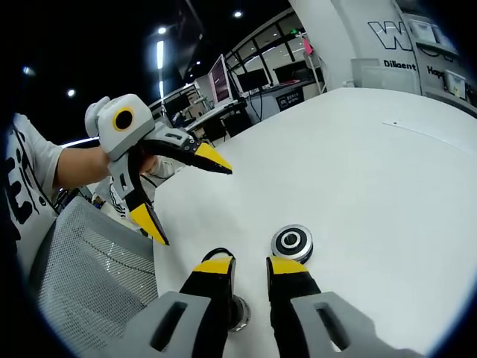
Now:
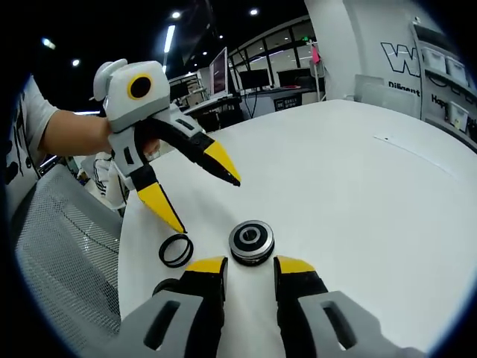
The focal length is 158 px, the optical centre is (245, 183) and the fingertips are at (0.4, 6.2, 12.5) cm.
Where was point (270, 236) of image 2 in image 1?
[309, 238]
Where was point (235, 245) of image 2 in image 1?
[277, 250]
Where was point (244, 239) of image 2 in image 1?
[285, 243]
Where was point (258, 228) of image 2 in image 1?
[298, 232]
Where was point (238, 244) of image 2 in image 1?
[280, 249]
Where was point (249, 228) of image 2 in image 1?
[289, 233]
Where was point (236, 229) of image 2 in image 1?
[277, 234]
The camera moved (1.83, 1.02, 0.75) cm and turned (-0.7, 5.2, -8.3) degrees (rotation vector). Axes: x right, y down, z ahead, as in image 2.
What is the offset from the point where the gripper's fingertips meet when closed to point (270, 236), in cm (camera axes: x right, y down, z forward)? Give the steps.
Match in image 1: (309, 238)
Lens distortion: too large to triangulate
Depth by eye ≈ 13.6 cm
Right of the camera = (x − centre x) × depth ÷ focal length = (270 − 245) × 13.6 ÷ 158 = 2.2 cm
Down from the camera = (y − centre y) × depth ÷ focal length = (236 − 183) × 13.6 ÷ 158 = 4.6 cm
Offset = (right, down, depth) − fingertips = (2.2, 4.6, 13.6) − (0.4, 6.2, 12.5) = (1.8, -1.6, 1.1) cm
Between the fingers? maybe
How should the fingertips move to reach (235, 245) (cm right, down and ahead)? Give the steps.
Match in image 1: (277, 250)
Lens distortion: too large to triangulate
Depth by eye ≈ 13.5 cm
Right of the camera ≈ -0.9 cm
Down from the camera ≈ 5.6 cm
Offset = (right, down, depth) − fingertips = (-0.9, 5.6, 13.5) − (0.4, 6.2, 12.5) = (-1.3, -0.6, 1.0) cm
Between the fingers? maybe
